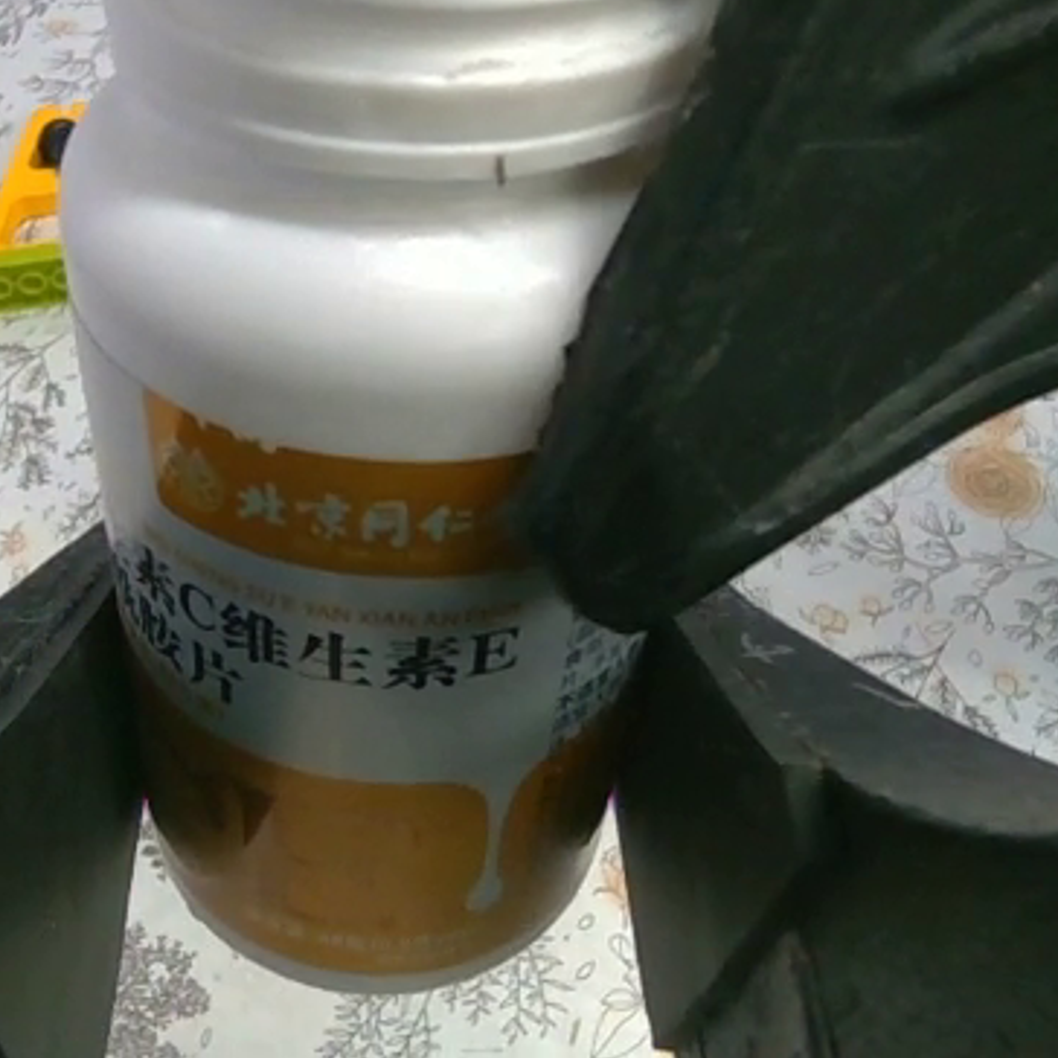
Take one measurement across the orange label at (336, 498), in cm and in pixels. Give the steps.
Actual size ~ 2.2 cm
Edges: (154, 467), (498, 526)
Size in the image = sqrt((498 - 154)**2 + (526 - 467)**2) = 349 px
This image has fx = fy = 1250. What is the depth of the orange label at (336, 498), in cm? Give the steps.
Distance from the camera = focal length * actual size / size in the image = 1250 * 2.2 / 349 = 7.9 cm
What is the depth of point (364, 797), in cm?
9.5
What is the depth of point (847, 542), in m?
0.51
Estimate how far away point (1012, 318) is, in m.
0.08
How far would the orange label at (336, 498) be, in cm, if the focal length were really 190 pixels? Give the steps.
Distance from the camera = focal length * actual size / size in the image = 190 * 2.2 / 349 = 1.2 cm
